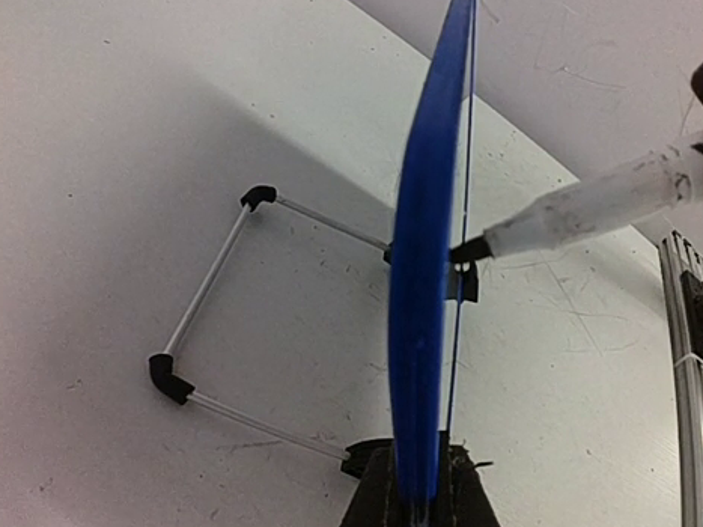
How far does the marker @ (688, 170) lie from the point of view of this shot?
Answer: 63 millimetres
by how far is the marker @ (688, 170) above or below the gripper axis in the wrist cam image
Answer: 64 millimetres up
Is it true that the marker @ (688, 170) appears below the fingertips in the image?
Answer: no
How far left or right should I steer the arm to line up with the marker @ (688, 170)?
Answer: 35 millimetres right
